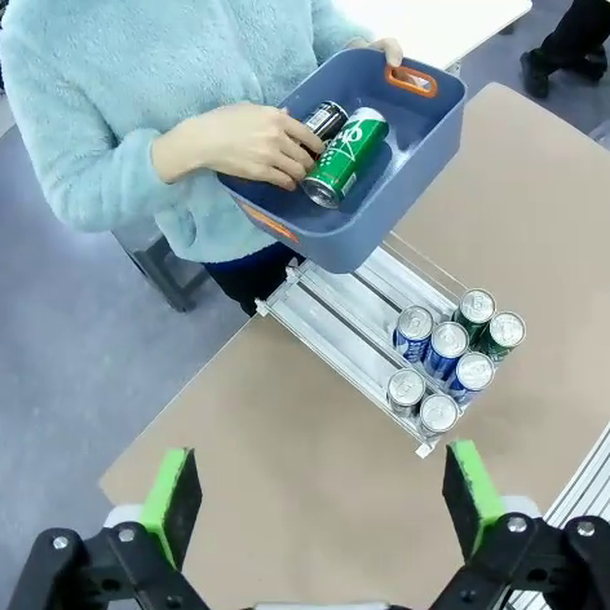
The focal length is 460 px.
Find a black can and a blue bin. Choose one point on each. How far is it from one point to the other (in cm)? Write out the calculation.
Black can: at (327, 118), depth ≈ 55.6 cm
Blue bin: at (421, 111), depth ≈ 57.6 cm
Difference in the image plane ≈ 12.9 cm
Depth difference = 57.6 − 55.6 = 2.0 cm
Total distance = √(difference in the image plane² + depth difference²) = √(12.9² + 2.0²) = 13.1 cm
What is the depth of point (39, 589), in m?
0.070
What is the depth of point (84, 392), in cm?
174.8
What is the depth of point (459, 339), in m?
0.613
